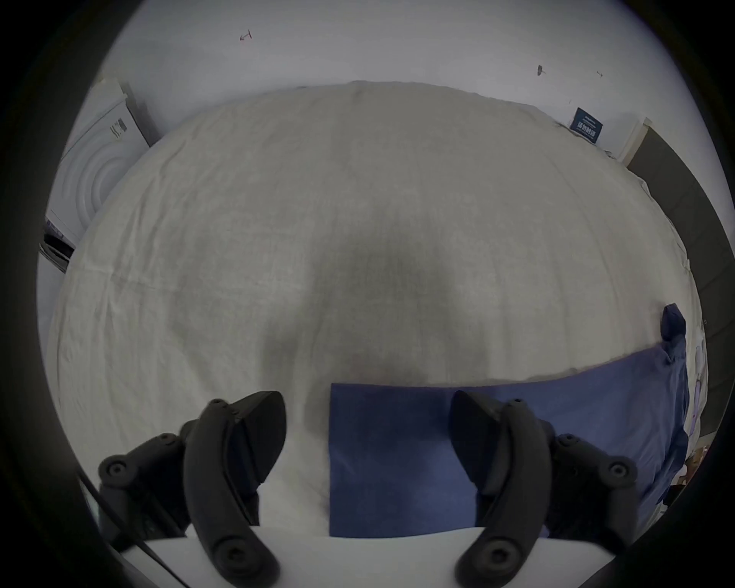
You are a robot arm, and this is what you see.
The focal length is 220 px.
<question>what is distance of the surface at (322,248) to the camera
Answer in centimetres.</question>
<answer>approximately 14.8 centimetres</answer>
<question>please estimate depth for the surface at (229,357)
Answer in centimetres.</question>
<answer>approximately 11.9 centimetres</answer>
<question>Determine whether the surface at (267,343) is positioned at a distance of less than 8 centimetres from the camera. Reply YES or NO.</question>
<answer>NO</answer>
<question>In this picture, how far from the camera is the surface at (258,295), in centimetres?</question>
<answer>approximately 13.6 centimetres</answer>
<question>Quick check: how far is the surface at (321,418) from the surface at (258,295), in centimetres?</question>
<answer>approximately 8.9 centimetres</answer>
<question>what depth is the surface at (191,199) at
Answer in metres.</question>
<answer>approximately 0.190 metres</answer>
